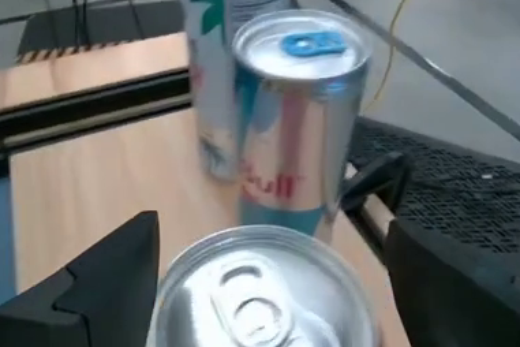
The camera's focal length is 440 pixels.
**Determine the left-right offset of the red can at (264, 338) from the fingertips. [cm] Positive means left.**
0.5

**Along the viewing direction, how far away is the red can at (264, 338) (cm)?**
10.1

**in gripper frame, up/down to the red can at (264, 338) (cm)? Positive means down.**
1.7

